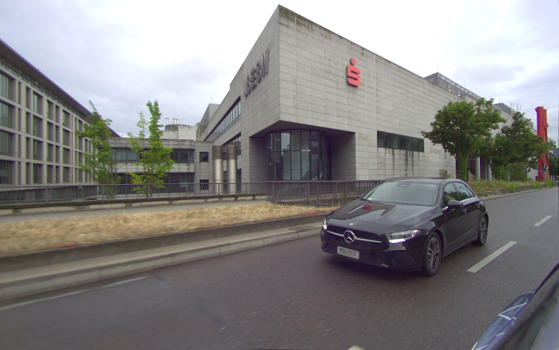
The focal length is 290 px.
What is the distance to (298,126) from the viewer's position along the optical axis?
22.2 meters

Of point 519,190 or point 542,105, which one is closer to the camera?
point 519,190

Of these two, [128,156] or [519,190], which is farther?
[128,156]

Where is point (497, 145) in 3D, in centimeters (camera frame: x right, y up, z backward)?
(2635, 295, -3430)

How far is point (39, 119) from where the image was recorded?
158ft

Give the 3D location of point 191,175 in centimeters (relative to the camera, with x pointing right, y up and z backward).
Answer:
(-1348, -53, -4627)

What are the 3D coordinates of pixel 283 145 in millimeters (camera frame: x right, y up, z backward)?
(648, 2148, -24692)

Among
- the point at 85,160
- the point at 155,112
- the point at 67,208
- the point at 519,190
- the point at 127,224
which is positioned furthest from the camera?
the point at 519,190

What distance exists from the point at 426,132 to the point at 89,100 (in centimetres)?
2884

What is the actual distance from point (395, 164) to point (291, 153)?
12638 millimetres

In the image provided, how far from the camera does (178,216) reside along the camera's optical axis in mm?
8498

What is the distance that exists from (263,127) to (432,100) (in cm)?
2431

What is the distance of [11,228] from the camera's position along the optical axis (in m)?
6.65

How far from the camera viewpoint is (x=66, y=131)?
197ft

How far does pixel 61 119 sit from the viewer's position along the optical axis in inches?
2226

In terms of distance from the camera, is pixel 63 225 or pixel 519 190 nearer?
pixel 63 225

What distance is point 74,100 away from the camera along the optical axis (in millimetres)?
66133

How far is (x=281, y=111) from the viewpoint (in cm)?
1918

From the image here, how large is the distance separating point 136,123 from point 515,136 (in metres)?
40.8

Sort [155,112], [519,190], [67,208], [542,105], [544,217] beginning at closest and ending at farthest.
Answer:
[544,217]
[67,208]
[155,112]
[519,190]
[542,105]

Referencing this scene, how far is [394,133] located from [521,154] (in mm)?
25253

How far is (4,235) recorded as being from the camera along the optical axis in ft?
18.7

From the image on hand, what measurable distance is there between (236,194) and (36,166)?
47.8 metres
